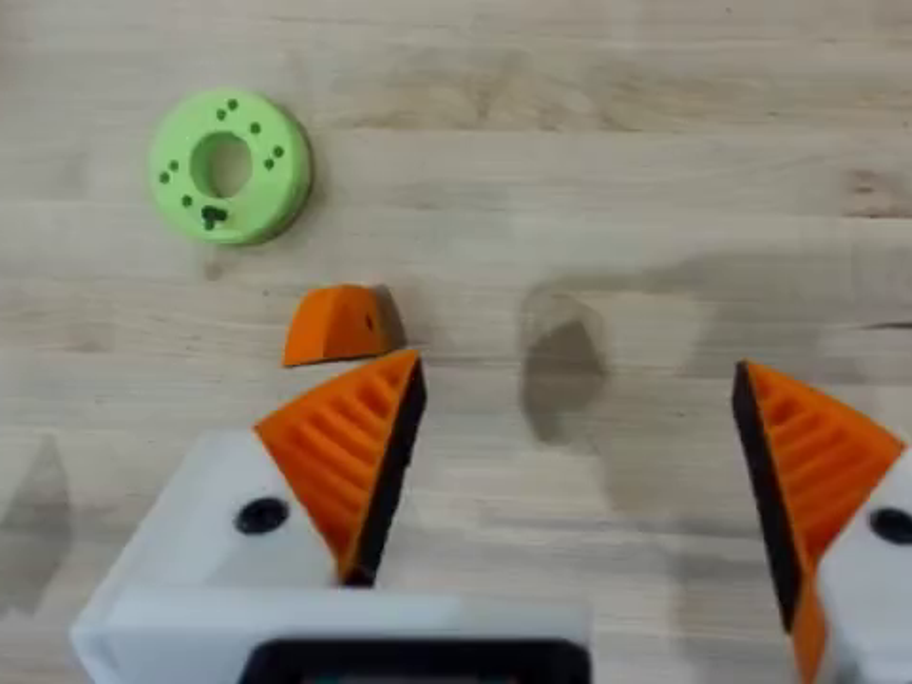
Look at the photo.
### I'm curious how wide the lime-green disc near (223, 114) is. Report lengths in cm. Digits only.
9.1

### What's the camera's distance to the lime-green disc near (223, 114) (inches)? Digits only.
15.6

